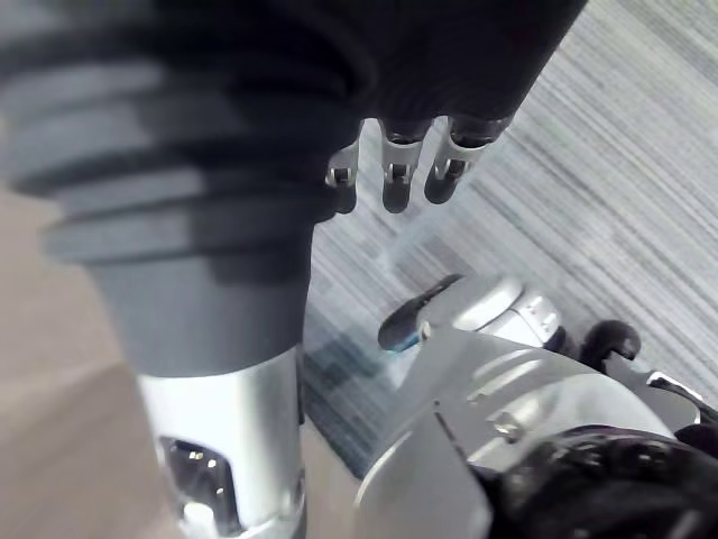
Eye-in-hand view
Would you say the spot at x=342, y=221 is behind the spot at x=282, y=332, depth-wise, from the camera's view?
Yes

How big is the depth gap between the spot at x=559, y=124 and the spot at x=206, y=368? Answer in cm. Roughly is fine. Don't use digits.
Forty-eight centimetres

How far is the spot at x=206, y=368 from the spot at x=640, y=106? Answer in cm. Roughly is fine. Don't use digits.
Seventy-three centimetres

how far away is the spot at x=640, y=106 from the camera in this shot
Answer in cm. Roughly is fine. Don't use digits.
Fifty-two centimetres

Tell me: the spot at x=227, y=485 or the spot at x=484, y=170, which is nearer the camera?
The spot at x=227, y=485

